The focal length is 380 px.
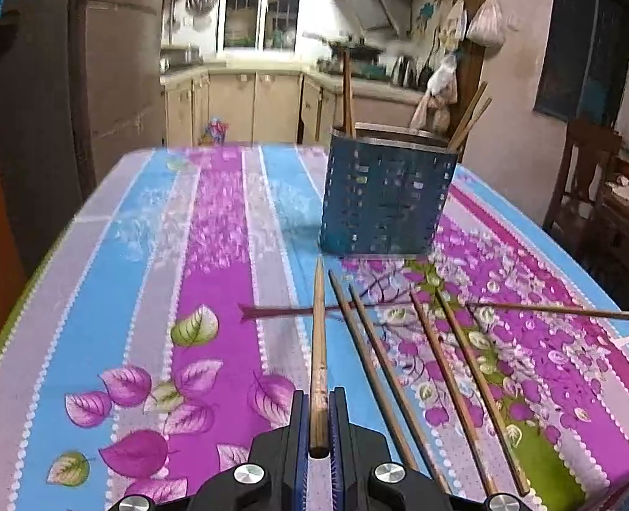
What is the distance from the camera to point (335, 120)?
5.767 ft

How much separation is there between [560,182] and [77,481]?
2274mm

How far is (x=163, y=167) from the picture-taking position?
2.164 ft

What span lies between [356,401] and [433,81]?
67.37 inches

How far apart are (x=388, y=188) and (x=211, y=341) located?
241 mm

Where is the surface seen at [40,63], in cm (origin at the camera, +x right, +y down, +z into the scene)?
(-66.9, -50.5, 65.5)

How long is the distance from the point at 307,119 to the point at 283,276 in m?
2.331

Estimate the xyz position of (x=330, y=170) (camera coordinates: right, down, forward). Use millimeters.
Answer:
(17, -94, 407)

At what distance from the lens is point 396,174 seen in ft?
1.281

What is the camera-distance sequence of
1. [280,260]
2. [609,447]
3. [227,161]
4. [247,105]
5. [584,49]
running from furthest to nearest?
[247,105] → [584,49] → [227,161] → [280,260] → [609,447]

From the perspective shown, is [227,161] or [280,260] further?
[227,161]

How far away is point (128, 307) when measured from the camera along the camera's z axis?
13.12 inches

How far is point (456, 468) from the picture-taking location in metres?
0.223

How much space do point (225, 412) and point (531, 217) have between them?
2147 millimetres

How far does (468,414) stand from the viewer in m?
0.259

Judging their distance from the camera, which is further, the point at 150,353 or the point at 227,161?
the point at 227,161

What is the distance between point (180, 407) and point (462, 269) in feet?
1.204

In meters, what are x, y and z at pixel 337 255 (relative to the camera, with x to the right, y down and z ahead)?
(0.028, 0.000, 0.444)

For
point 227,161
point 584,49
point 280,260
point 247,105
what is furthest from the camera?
point 247,105

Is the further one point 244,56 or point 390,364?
point 244,56

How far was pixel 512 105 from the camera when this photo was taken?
1543 millimetres

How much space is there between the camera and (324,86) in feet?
6.421

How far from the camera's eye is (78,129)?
768 mm
